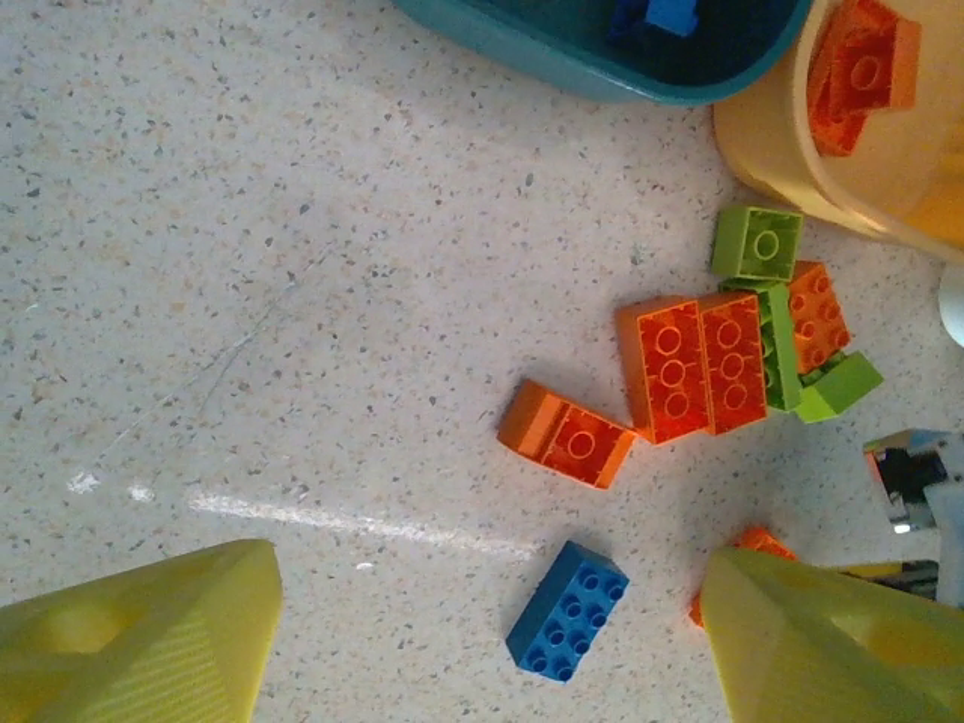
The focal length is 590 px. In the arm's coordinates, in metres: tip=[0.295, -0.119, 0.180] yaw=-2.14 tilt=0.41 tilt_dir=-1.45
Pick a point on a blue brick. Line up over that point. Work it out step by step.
Blue brick: pixel (568, 610)
Where the gripper would land: (366, 361)
Error right in the picture ≈ 0.088 m
Error up in the picture ≈ -0.126 m
Picture right, in the arm's axes = (cos(yaw), sin(yaw)) = (cos(-2.14), sin(-2.14)) = (-0.539, -0.842)
Picture up, in the arm's axes = (-sin(yaw), cos(yaw)) = (0.842, -0.539)
Move = error right · picture right + error up · picture up = 0.088 · (-0.539, -0.842) + (-0.126) · (0.842, -0.539) = (-0.154, -0.006) m
Goal = tip + move = (0.295, -0.119) + (-0.154, -0.006) = (0.141, -0.125) m
Length of the move = √((-0.154)² + (-0.006)²) = 0.154 m
Already lined up (within 0.02 m)? 0.154 ≥ 0.02, so no
